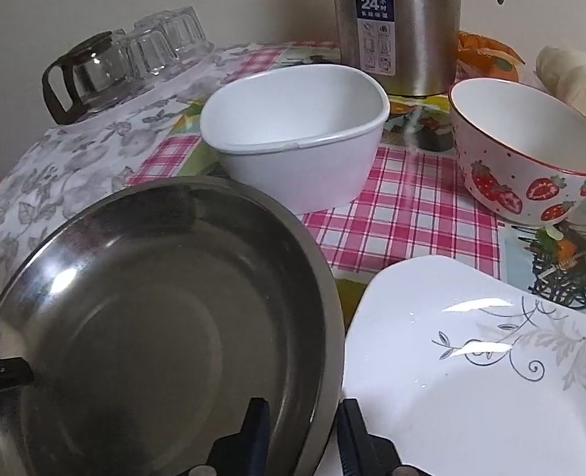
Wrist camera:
Tell me how far into the scene point (532, 357) sits, measured from the camera.
1: 46.5 centimetres
2: 6.7 centimetres
3: 24.3 centimetres
4: 12.7 centimetres
Answer:
4
For this photo, is point (279, 164) or point (163, 198) closer to the camera?
1: point (163, 198)
2: point (279, 164)
Answer:
2
Going by depth from the camera, is point (293, 32) the nearer one relative to point (319, 296)?
1: No
2: Yes
Answer:
1
How far is point (234, 250) from me, looking through this camera?
1: 19.1 centimetres
2: 12.3 centimetres
Answer:
1
camera to point (261, 413) distance pls
1: 5.5 centimetres
2: 9.6 centimetres
3: 3.1 centimetres
4: 16.8 centimetres
Answer:
2
